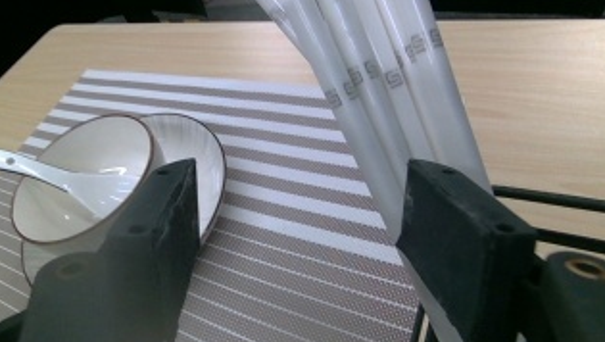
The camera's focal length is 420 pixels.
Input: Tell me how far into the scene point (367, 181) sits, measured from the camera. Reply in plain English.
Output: The estimated depth of point (367, 181) from the camera is 4.3 in.
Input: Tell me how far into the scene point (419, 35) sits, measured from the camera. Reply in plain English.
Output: The estimated depth of point (419, 35) from the camera is 4.7 in.
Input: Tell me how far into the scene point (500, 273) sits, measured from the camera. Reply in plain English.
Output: The estimated depth of point (500, 273) from the camera is 2.9 in.
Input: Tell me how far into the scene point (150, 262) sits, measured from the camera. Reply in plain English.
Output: The estimated depth of point (150, 262) from the camera is 2.7 in.
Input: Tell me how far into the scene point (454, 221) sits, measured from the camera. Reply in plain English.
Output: The estimated depth of point (454, 221) from the camera is 3.2 in.
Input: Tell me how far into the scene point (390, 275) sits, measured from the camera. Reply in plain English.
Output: The estimated depth of point (390, 275) from the camera is 10.6 in.
